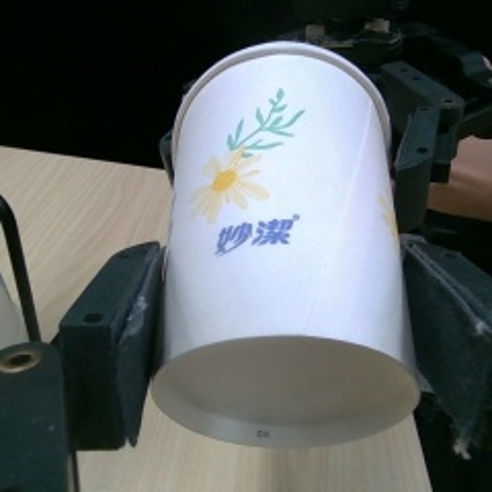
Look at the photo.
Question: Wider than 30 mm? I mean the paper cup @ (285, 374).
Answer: Yes.

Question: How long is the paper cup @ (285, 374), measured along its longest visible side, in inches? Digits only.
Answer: 3.4

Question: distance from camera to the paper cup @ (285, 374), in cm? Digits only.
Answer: 7.7

